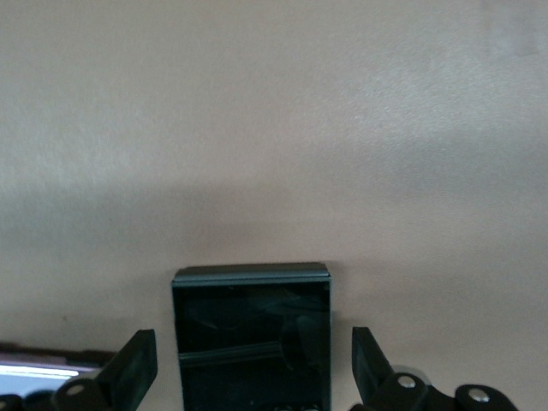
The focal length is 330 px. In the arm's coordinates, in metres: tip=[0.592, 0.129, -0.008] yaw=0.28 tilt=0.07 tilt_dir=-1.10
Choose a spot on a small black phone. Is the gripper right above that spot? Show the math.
Small black phone: at (252, 333)
Spot straight below the gripper: (255, 334)
Error right in the image ≈ -0.001 m
Error up in the image ≈ 0.008 m
Image right, in the arm's axes = (cos(yaw), sin(yaw)) = (cos(0.28), sin(0.28)) = (0.961, 0.276)
Image up, in the arm's axes = (-sin(yaw), cos(yaw)) = (-0.276, 0.961)
Move = error right * image right + error up * image up = -0.001 * (0.961, 0.276) + 0.008 * (-0.276, 0.961) = (-0.003, 0.007) m
Goal = tip + move = (0.592, 0.129) + (-0.003, 0.007) = (0.589, 0.136) m
Distance to move = sqrt((-0.003)^2 + 0.007^2) = 0.008 m
Lined up (within 0.02 m)? 0.008 < 0.02, so yes
